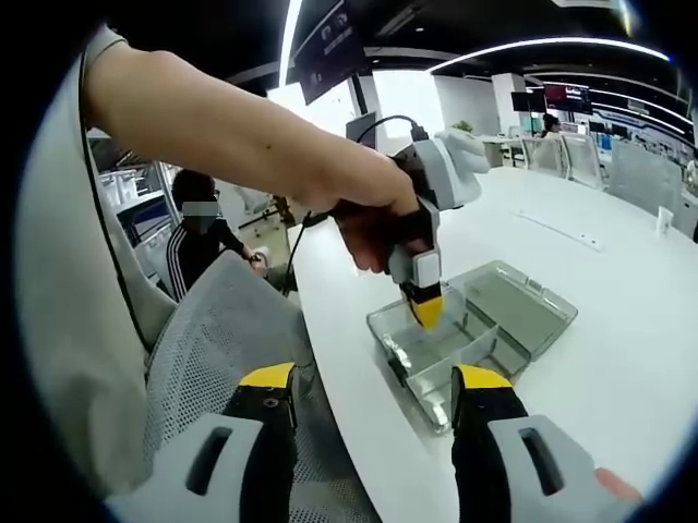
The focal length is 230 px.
Length of the straight line joining point x=358, y=323 and the box @ x=513, y=300? Reply in plain English. It's about 0.23 meters.
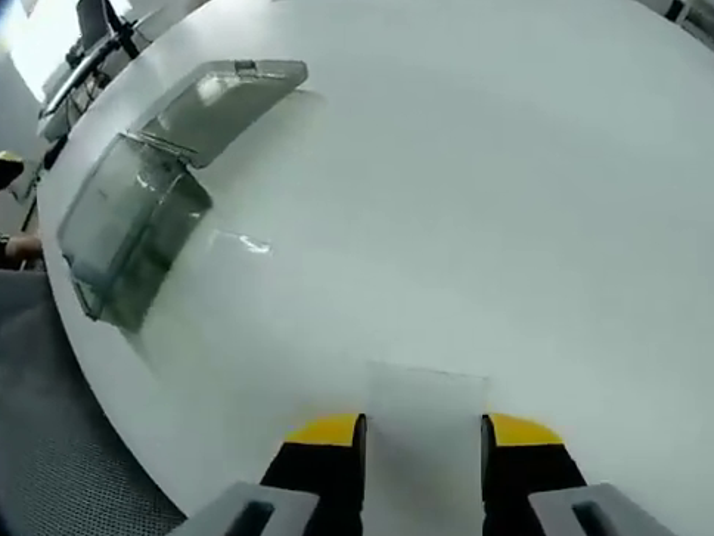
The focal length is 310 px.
Length of the straight line joining point x=331, y=375 and point x=222, y=102? Reply in plain English. It's about 0.24 meters.
